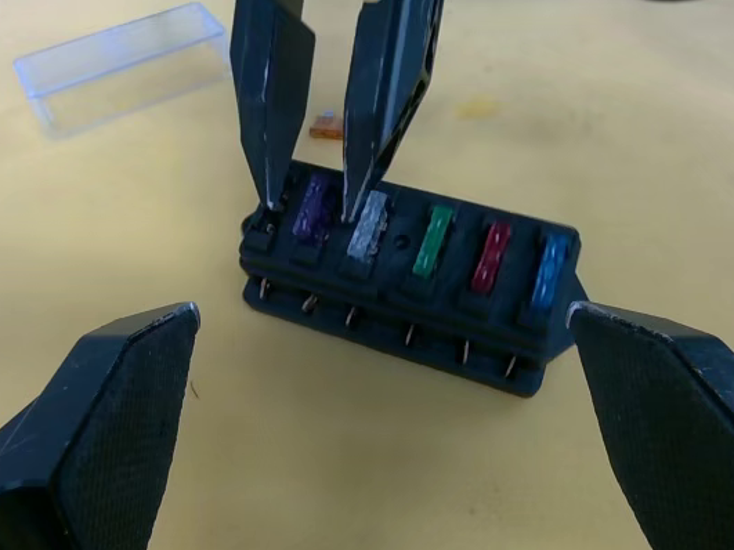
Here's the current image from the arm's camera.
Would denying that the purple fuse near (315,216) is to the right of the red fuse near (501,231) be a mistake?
no

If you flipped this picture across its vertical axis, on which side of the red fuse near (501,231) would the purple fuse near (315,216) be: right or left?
right

